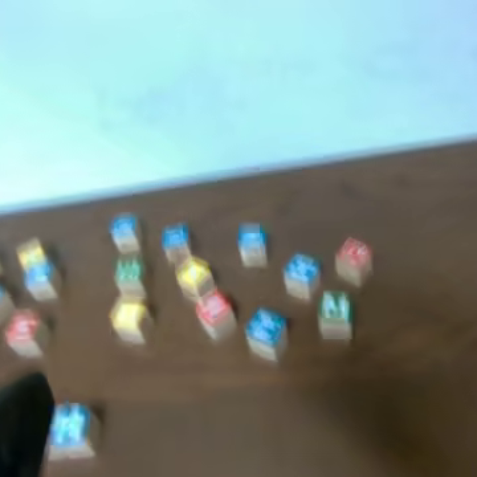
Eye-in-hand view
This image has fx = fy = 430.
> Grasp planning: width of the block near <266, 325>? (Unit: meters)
Just about 0.042m.
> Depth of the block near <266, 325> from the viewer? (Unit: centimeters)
It's about 42.4cm away.
